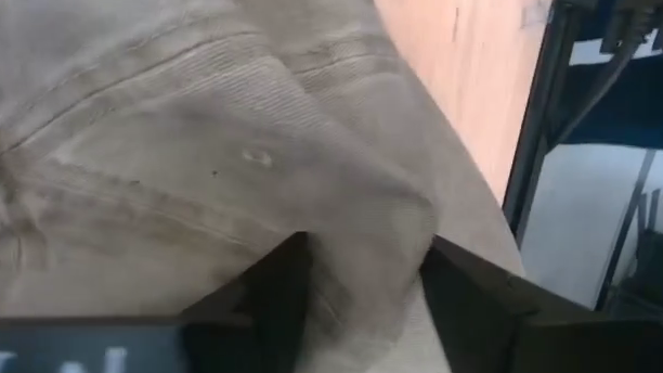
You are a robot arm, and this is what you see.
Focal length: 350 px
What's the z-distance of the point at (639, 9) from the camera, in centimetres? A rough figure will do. Somewhere near 13 cm.
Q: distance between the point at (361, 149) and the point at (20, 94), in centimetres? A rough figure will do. ~8 cm
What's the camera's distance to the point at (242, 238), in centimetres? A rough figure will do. Looks like 10 cm.
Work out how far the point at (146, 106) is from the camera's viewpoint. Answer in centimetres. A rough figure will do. I'd say 9 cm.
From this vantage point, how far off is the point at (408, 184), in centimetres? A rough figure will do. Approximately 9 cm.
